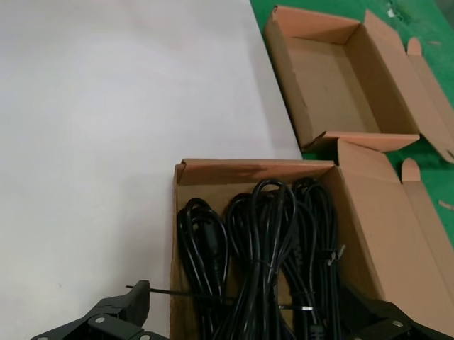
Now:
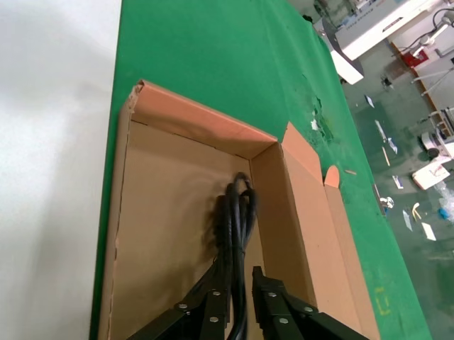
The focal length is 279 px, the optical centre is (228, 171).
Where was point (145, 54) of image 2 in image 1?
out of view
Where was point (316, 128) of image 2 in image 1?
[392, 15]
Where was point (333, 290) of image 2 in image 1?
[422, 108]
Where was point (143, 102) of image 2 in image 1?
[277, 17]
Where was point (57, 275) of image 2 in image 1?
[269, 97]
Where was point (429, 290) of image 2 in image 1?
out of view
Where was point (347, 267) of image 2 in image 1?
[437, 106]
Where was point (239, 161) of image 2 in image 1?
[336, 47]
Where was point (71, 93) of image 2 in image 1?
[241, 25]
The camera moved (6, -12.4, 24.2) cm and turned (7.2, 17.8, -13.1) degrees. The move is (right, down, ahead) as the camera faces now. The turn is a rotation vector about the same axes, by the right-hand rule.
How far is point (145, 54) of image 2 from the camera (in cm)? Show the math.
Same point in image 1: out of view, so can't triangulate
Estimated depth ≈ 32.0 cm
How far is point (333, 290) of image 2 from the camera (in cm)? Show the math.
Same point in image 1: (422, 108)
Lens distortion: small
Without the rotation = (422, 108) rotated by (-7.2, -17.8, 13.1) degrees = (316, 180)
Parallax in y = 180 - 290 = -110 px
Pixels from centre = 180 - 171 = 9 px
Depth = (focal length * move down - pixels from centre * move ahead) / parallax = (279 * (-12.4) - 9 * 24.2) / (-110) = (-3459.6 - 217.8) / (-110) = -3677.4 / (-110) = 33.4 cm
